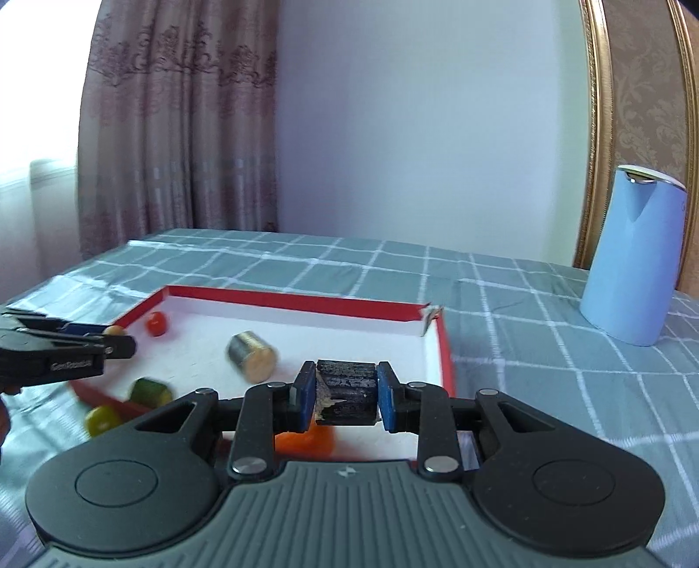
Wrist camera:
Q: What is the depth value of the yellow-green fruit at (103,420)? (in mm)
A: 176 millimeters
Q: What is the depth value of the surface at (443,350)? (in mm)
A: 275 millimeters
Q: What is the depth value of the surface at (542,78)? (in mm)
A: 755 millimeters
